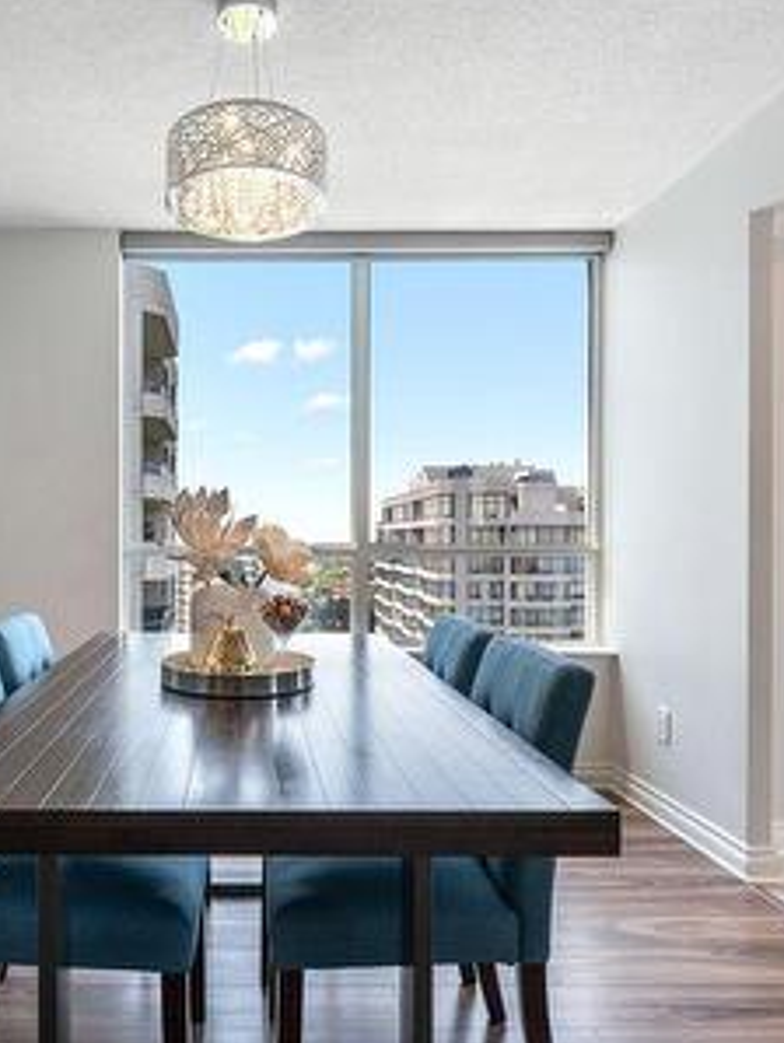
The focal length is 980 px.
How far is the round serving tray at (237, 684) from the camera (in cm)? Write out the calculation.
Edges: (160, 676), (313, 676)
Real size ~ 32.4 cm
Apparent size = 313 - 160 = 153 px
Distance from the camera = focal length * real size / apparent size = 980 * 32.4 / 153 = 207.5 cm
